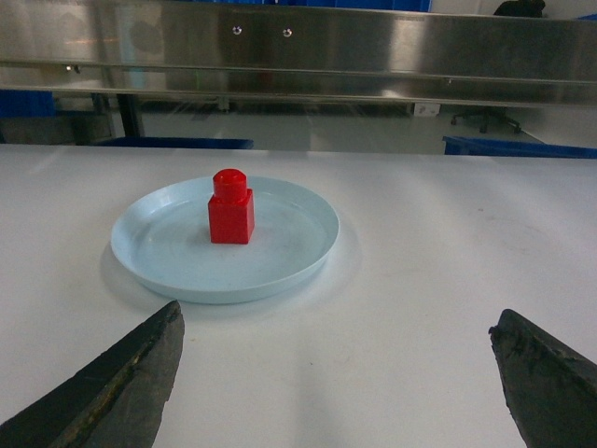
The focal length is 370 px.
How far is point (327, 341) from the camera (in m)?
0.251
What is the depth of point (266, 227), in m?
0.345
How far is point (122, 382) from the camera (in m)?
0.070
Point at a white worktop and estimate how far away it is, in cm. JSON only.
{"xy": [420, 308], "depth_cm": 28.1}
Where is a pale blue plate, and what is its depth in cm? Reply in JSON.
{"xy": [169, 260], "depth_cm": 30.0}
